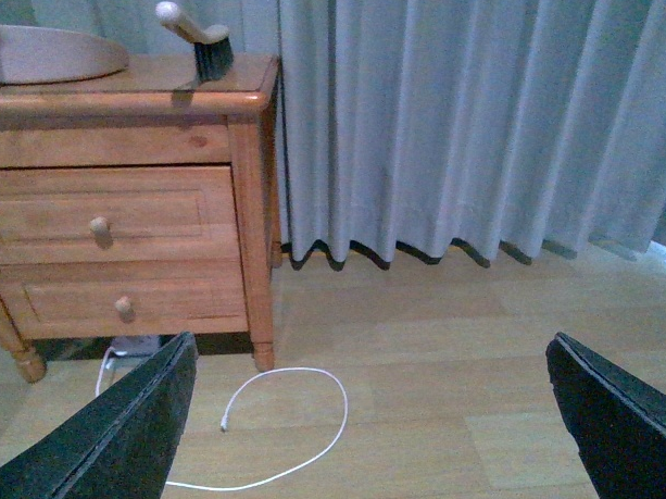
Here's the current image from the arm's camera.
How far from the camera would you say the spot at (435,2) is (m)?
Answer:
The depth of the spot at (435,2) is 0.780 meters.
Need to know how much deeper the spot at (531,238) is than the spot at (66,295). Answer in m.
Answer:
Along the optical axis, the spot at (531,238) lies beyond the spot at (66,295) by 0.328 meters.
Please compare the spot at (658,262) and the spot at (221,479) and say which is nearer to the camera.
Answer:
When the spot at (658,262) and the spot at (221,479) are compared by distance to the camera, the closer is the spot at (221,479).
I'd like the distance from the camera to the brush at (200,42). Answer in m.
Answer:
The brush at (200,42) lies at roughly 0.592 meters from the camera.
The spot at (105,254) is how far from the camera (m)?
Answer:
From the look of it, the spot at (105,254) is 0.631 meters from the camera.
depth of the spot at (298,446)
Answer in m.
Answer:
From where the picture was taken, the spot at (298,446) is about 0.676 meters away.
